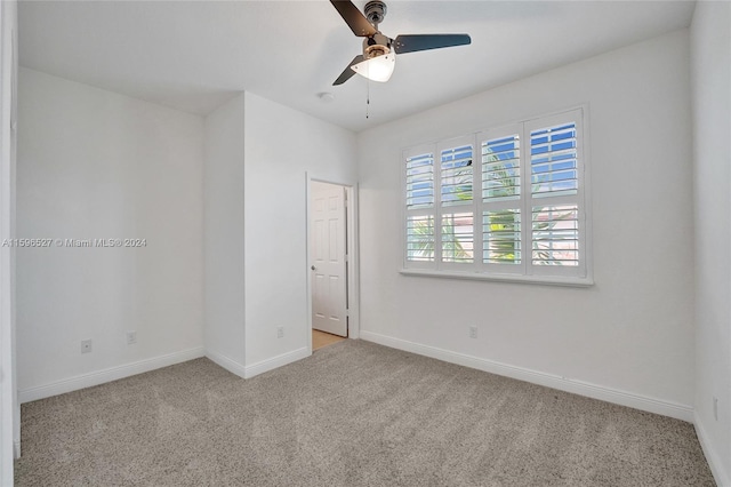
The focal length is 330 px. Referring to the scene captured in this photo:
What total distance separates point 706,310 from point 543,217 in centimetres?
118

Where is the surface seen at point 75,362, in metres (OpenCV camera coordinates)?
(-2.55, 1.05, 2.87)

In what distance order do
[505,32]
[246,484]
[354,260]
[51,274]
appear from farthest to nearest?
[354,260]
[51,274]
[505,32]
[246,484]

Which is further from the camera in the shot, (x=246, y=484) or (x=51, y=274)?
(x=51, y=274)

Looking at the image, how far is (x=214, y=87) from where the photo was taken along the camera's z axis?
120 inches

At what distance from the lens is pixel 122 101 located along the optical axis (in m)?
3.16

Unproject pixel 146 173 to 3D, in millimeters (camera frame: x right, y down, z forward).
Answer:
(-2228, -715, 3312)

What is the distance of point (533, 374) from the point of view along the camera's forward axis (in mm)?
2902

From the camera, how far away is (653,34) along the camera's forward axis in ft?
7.68

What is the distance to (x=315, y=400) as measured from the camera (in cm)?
264

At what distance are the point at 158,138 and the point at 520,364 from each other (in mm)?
4220

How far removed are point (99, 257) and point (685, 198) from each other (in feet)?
15.7

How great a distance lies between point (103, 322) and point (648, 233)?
4643 mm

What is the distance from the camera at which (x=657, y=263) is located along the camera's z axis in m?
2.37

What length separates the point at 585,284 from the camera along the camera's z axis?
8.60 ft

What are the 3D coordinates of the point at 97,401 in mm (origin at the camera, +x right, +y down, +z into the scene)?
(-2170, 1281, 2635)

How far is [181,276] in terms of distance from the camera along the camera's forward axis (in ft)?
11.6

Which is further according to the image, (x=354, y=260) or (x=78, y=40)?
(x=354, y=260)

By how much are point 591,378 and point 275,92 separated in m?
3.77

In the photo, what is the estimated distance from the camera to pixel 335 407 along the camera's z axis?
2533mm

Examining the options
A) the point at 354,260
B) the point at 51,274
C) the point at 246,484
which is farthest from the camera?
the point at 354,260

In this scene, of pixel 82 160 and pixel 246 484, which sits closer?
pixel 246 484

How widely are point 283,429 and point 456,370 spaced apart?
1748 millimetres
